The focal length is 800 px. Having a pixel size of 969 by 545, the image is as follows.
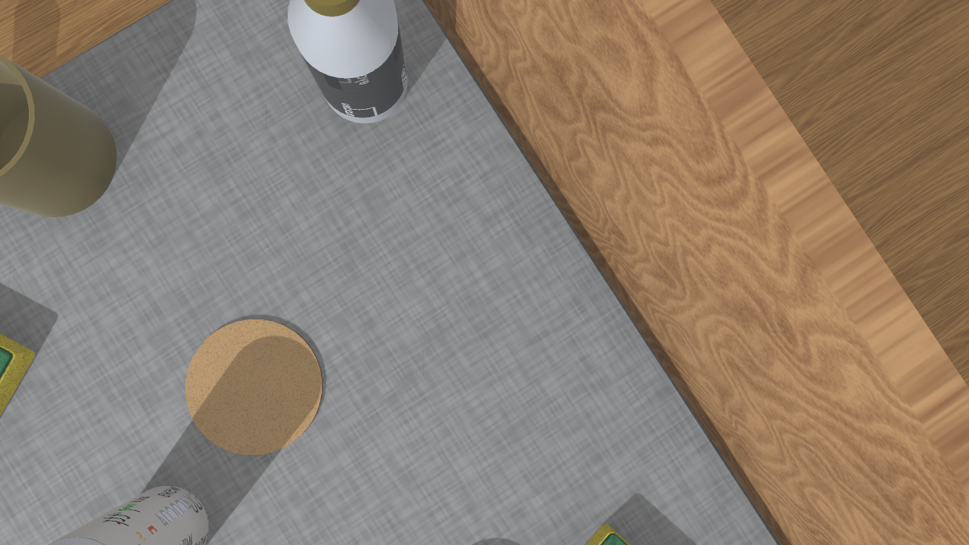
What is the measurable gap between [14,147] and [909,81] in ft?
4.11

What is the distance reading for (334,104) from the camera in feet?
1.66

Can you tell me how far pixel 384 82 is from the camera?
18.45 inches

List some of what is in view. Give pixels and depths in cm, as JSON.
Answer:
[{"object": "coaster", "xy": [253, 387], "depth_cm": 51.7}]

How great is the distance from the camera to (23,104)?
20.24 inches

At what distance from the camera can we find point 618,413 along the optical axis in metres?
0.53

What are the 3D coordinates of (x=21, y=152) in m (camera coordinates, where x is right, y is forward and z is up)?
(-0.242, 0.421, 0.063)

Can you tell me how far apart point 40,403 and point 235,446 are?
128mm

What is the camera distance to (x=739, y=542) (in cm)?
52.8

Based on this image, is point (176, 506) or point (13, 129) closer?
point (176, 506)

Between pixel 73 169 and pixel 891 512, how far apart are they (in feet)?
1.52

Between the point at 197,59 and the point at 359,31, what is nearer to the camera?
the point at 359,31

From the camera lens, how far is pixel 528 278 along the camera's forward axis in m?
0.53

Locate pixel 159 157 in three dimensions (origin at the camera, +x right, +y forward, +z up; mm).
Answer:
(-213, 528, 75)

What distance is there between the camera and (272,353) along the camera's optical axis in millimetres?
519

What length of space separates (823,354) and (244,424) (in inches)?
14.09

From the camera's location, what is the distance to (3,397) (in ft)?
1.65

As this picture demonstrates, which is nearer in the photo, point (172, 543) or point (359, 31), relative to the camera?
point (359, 31)
